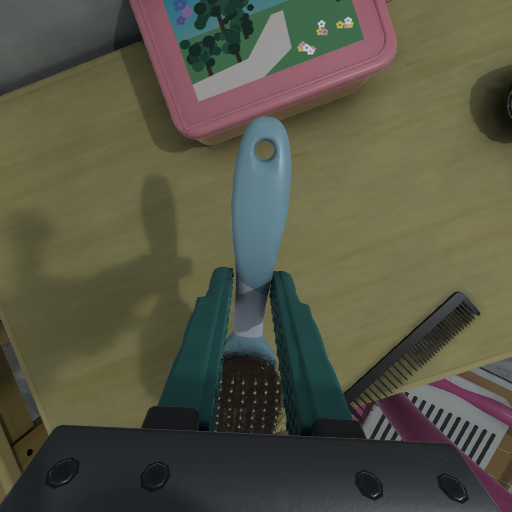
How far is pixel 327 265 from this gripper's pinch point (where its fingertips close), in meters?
0.16

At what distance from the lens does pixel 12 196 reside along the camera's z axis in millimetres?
307

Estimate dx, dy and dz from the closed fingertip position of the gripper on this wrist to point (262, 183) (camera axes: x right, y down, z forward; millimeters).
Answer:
(6, -50, -33)

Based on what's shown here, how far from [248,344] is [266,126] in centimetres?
11.9

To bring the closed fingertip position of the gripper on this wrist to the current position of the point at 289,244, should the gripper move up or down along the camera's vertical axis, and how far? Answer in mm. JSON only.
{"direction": "up", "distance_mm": 28}

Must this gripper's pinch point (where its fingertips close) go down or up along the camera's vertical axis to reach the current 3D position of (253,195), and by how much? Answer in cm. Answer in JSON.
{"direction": "up", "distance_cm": 4.4}

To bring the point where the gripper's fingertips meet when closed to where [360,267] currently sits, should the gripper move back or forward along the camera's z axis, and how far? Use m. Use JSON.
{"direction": "forward", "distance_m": 0.136}

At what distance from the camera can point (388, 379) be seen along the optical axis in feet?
1.01

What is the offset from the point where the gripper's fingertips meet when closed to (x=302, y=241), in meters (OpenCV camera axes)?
(0.052, -0.031, 0.135)

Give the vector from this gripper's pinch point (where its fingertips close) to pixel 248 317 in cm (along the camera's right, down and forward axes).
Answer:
(-0.2, 1.9, -0.7)

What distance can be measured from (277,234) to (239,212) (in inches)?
0.88

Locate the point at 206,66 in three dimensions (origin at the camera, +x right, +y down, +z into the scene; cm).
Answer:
(-4.1, -15.6, 23.4)

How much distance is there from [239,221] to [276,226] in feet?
0.06

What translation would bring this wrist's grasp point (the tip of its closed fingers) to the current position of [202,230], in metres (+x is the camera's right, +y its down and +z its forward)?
(-0.055, -0.043, 0.137)

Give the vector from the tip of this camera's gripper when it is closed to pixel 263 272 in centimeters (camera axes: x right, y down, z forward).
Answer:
(0.6, -0.7, -1.6)

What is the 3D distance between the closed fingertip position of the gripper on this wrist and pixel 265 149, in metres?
0.18

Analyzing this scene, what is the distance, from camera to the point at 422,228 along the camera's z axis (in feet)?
0.98

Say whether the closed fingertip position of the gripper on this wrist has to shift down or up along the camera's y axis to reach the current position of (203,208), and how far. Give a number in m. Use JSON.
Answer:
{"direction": "up", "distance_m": 0.066}

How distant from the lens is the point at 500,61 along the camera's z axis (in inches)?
11.30

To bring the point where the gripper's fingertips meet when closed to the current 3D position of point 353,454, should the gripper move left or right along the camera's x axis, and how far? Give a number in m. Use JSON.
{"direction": "right", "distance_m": 0.021}
